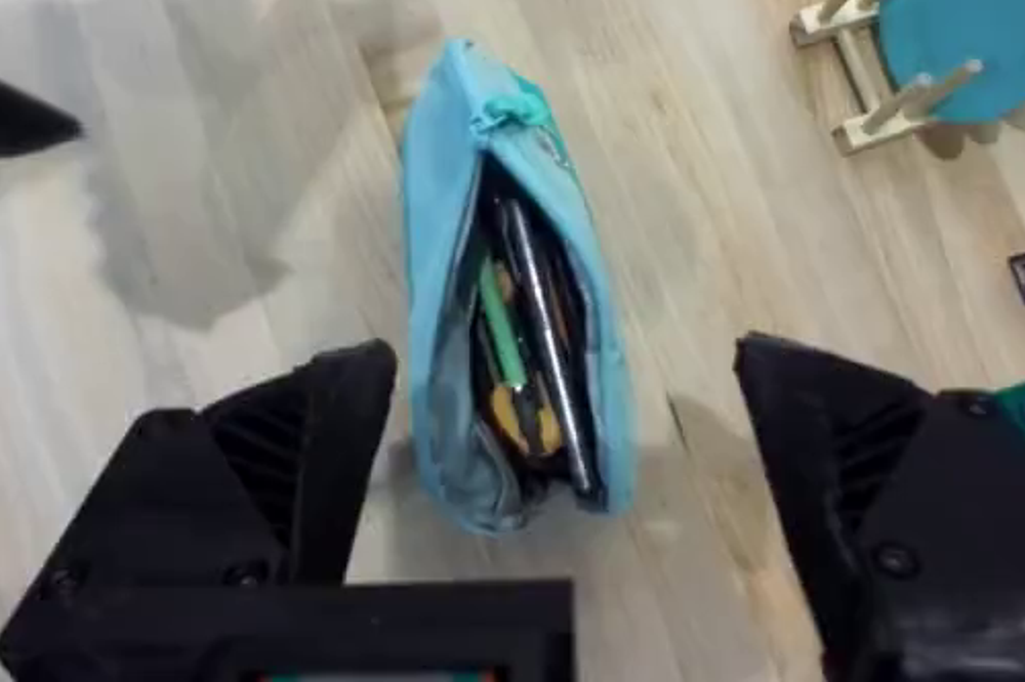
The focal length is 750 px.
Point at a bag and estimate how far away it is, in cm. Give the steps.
Pixel: (495, 203)
Endpoints: (491, 58), (530, 516)
Size in the image = sqrt((530 - 491)^2 + (516 - 58)^2) = 460 px
Actual size: about 21.2 cm
Depth = focal length * actual size / size in the image = 750 * 21.2 / 460 = 34.6 cm
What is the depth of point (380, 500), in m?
0.38
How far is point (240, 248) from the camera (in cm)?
38.9
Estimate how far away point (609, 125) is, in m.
0.41
